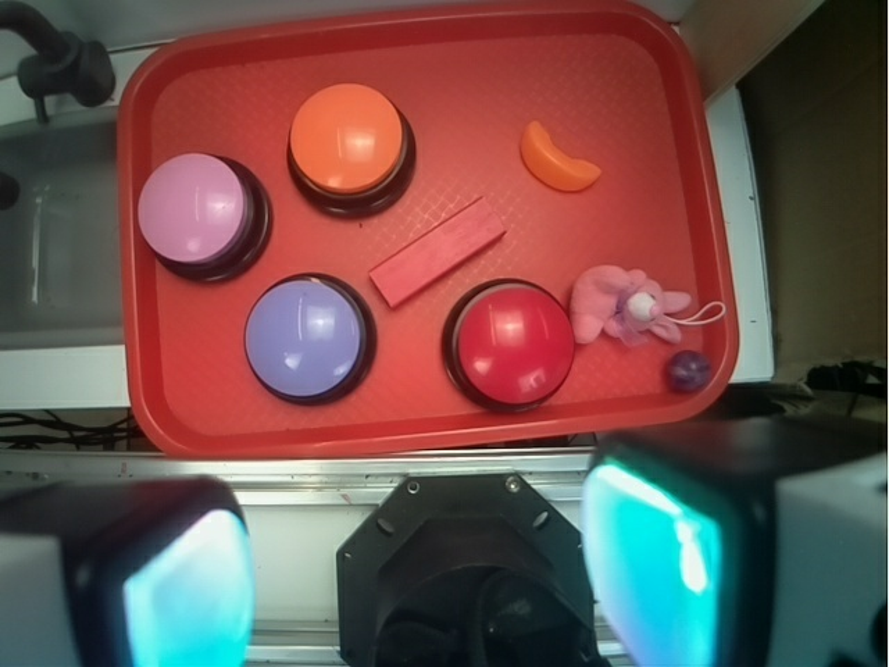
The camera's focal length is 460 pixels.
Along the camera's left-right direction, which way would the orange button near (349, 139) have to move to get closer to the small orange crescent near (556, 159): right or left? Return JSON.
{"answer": "right"}

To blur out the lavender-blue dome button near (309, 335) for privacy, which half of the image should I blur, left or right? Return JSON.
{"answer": "left"}

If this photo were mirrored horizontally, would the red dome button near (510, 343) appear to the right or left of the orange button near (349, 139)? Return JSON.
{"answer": "left"}

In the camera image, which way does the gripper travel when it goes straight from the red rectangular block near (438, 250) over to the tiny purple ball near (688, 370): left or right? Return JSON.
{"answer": "right"}

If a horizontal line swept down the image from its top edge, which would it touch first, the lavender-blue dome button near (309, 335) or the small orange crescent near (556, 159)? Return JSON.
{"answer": "the small orange crescent"}

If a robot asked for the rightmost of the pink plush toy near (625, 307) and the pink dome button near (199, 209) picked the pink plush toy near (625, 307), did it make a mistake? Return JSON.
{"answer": "no"}

